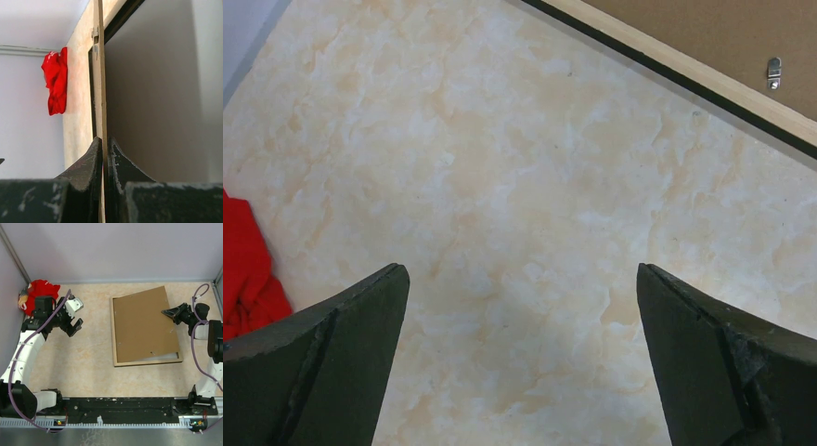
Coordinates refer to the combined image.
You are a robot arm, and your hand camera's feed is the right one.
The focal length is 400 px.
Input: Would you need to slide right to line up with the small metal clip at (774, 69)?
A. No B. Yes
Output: B.
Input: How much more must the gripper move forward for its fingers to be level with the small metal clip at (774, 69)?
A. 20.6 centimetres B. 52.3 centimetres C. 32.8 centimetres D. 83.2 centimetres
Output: A.
